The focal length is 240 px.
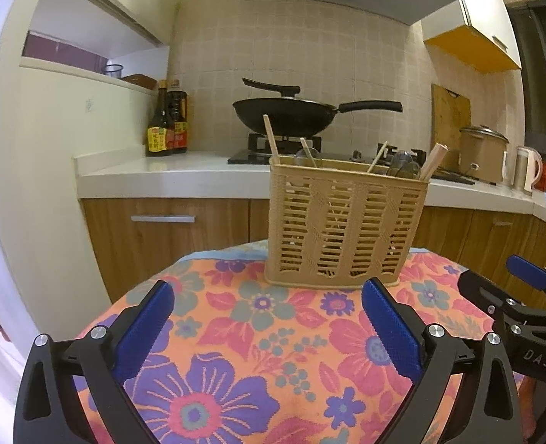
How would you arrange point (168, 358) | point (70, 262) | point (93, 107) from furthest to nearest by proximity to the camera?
point (93, 107)
point (70, 262)
point (168, 358)

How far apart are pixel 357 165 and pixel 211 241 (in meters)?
0.31

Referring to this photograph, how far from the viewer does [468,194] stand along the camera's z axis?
435mm

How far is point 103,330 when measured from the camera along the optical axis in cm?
6.2

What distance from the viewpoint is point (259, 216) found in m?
0.44

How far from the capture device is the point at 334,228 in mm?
248

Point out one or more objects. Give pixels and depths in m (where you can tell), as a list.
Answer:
- kettle (526, 167)
- black wok (288, 114): 0.556 m
- floral cloth (253, 346): 0.192 m
- white kitchen counter (177, 174): 0.395 m
- tan slatted utensil basket (345, 226): 0.247 m
- rice cooker (481, 152)

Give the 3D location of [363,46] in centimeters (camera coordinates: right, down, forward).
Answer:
(42.1, -79.8, 79.9)

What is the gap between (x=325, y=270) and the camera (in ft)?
0.89

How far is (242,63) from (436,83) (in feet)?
3.25

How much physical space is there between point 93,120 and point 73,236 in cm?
28.1

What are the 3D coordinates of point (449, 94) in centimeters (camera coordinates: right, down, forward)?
(94.5, -66.4, 84.8)

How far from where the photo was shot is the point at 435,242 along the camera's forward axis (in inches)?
19.60

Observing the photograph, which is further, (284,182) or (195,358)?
(284,182)

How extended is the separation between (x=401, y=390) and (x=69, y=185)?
63.0cm

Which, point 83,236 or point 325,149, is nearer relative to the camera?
point 83,236

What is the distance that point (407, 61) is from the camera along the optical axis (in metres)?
0.82

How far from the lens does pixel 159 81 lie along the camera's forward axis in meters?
0.63
